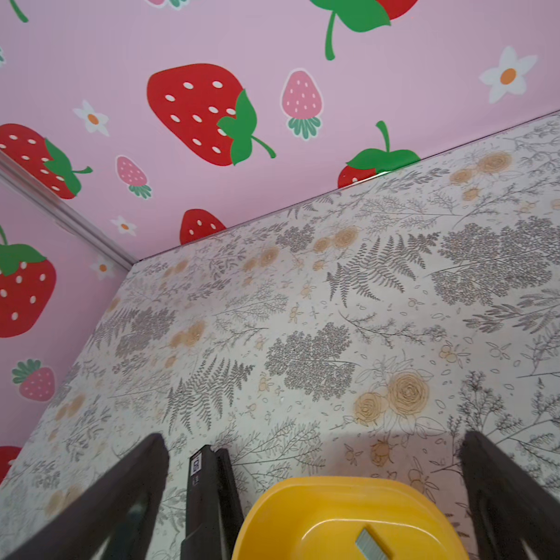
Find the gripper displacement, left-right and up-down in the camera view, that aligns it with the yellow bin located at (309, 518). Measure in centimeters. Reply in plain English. Shift 0.3 centimetres to the left and 20.4 centimetres down.
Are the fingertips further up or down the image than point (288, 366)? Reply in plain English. The fingertips are further down in the image.
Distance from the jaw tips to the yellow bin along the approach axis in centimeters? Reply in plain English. About 8.7 centimetres along the axis.
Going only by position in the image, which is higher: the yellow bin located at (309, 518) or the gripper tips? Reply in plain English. In the image, the gripper tips appear higher than the yellow bin located at (309, 518).
